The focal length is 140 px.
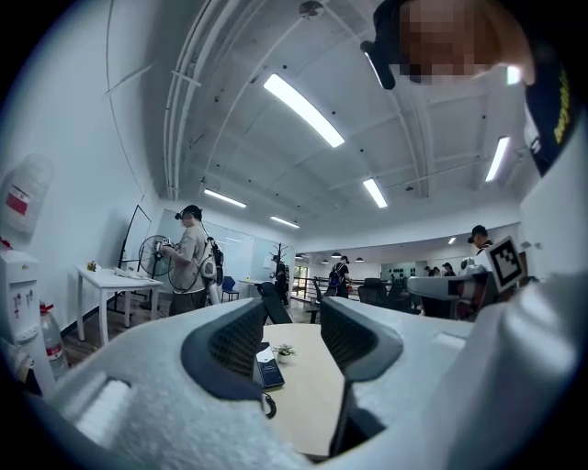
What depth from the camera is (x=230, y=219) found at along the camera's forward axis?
4657 millimetres

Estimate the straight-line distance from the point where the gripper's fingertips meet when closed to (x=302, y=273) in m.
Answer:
6.19

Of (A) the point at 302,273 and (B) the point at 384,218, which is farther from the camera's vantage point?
(A) the point at 302,273

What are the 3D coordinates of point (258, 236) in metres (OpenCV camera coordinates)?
(-1.353, 0.141, 5.294)

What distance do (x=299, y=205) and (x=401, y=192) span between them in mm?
3518

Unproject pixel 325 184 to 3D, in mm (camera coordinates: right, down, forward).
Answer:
(962, -1434, 3980)

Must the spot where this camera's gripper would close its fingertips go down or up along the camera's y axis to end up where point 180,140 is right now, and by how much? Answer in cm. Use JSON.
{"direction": "up", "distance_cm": 146.8}

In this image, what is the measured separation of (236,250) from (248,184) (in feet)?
7.52

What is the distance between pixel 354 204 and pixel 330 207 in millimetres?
914

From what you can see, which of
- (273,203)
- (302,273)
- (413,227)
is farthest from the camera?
(302,273)

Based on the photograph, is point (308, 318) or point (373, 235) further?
point (373, 235)

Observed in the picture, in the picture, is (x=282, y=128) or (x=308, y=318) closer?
(x=282, y=128)

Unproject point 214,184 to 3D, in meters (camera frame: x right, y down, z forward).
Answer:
(-2.555, -1.552, 4.025)

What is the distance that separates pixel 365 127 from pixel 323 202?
10.088 ft

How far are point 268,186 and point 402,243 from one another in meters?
4.57

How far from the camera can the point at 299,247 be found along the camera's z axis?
6.28 meters

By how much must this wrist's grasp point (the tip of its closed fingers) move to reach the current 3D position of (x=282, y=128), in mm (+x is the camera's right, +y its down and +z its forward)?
(-225, -2128, 2253)

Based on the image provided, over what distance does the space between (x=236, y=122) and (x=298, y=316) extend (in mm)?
4935

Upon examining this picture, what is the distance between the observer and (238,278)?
4502mm

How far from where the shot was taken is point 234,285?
4.17m

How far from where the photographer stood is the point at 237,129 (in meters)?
2.41

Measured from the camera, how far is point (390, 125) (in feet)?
6.04

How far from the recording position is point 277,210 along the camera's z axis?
568.1cm

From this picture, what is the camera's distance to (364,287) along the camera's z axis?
7.001ft

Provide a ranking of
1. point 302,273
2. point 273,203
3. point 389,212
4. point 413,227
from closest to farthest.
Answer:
point 413,227 → point 389,212 → point 273,203 → point 302,273

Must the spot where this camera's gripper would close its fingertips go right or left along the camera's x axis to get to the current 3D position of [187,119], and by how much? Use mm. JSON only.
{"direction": "left", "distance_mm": 2102}

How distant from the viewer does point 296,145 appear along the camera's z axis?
2760 millimetres
